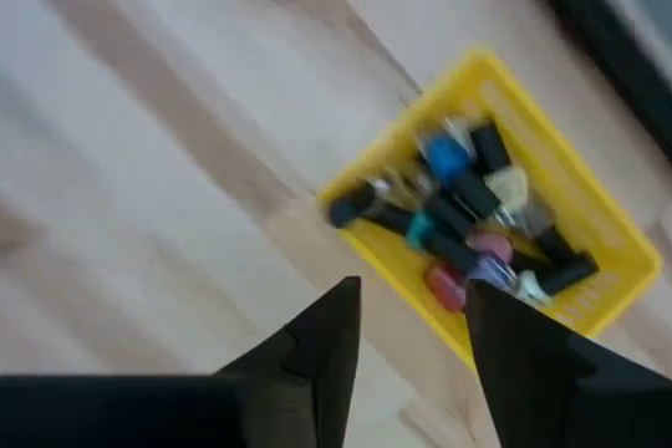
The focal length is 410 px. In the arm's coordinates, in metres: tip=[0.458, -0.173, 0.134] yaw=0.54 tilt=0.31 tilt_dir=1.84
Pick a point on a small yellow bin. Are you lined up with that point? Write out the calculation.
Small yellow bin: at (601, 293)
Where the gripper would land: (380, 252)
Error right in the image ~ 0.116 m
Error up in the image ~ -0.022 m
Image right, in the arm's axes = (cos(yaw), sin(yaw)) = (cos(0.54), sin(0.54)) = (0.858, 0.514)
Image up, in the arm's axes = (-sin(yaw), cos(yaw)) = (-0.514, 0.858)
Move = error right * image right + error up * image up = 0.116 * (0.858, 0.514) + (-0.022) * (-0.514, 0.858) = (0.111, 0.041) m
Goal = tip + move = (0.458, -0.173) + (0.111, 0.041) = (0.569, -0.132) m
Length of the move = sqrt(0.111**2 + 0.041**2) = 0.118 m
Lined up (within 0.02 m)? 0.118 >= 0.02, so no
